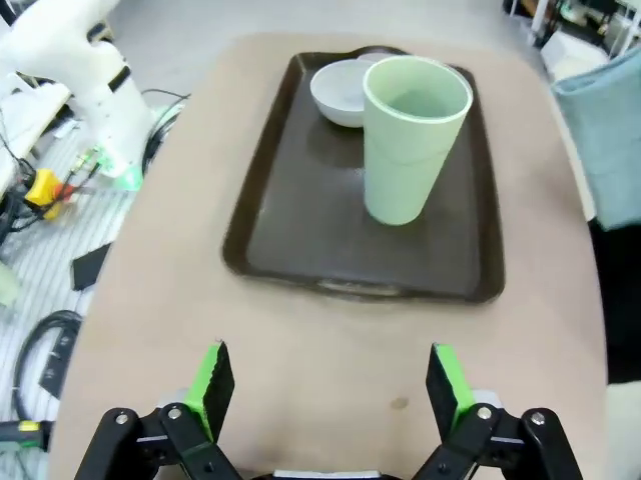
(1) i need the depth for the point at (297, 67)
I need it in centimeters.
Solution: 52.4
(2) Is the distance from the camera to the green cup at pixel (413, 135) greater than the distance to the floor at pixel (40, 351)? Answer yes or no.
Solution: No
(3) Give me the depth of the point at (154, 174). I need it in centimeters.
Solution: 45.1
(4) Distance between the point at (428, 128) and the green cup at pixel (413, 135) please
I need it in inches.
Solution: 0.5
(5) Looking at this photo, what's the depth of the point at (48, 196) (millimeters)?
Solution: 571
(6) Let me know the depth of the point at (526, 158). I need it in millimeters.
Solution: 439
